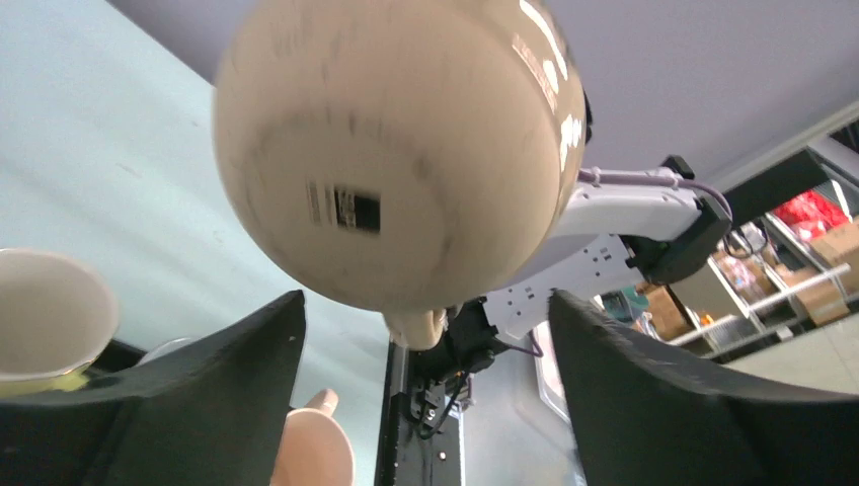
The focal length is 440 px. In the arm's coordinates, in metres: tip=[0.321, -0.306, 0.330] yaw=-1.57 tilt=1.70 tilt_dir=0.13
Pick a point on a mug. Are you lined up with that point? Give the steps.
Mug: pixel (58, 301)
Where the gripper would land if it went straight down: below the image
Error right in the image ≈ -0.100 m
Error up in the image ≈ 0.080 m
Image right, in the arm's axes = (cos(yaw), sin(yaw)) = (cos(-1.57), sin(-1.57)) = (0.001, -1.000)
Image up, in the arm's axes = (-sin(yaw), cos(yaw)) = (1.000, 0.001)
Move = error right × image right + error up × image up = -0.100 × (0.001, -1.000) + 0.080 × (1.000, 0.001) = (0.080, 0.100) m
New position = tip + move = (0.321, -0.306) + (0.080, 0.100) = (0.401, -0.206) m
Length of the move = √(0.080² + 0.100²) = 0.128 m
Lined up (within 0.02 m)? 0.128 ≥ 0.02, so no
